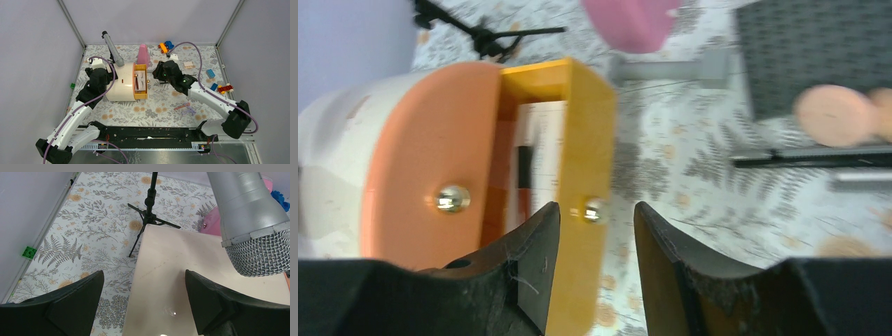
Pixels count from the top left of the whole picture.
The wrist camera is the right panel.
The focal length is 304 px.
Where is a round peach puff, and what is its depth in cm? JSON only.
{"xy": [833, 115], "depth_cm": 25.2}
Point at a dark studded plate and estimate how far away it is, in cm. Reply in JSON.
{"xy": [809, 49], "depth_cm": 28.9}
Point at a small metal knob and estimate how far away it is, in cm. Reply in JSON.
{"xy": [595, 210], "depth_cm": 23.2}
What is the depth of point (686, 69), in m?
0.33
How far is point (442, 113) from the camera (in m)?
0.20
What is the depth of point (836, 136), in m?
0.26
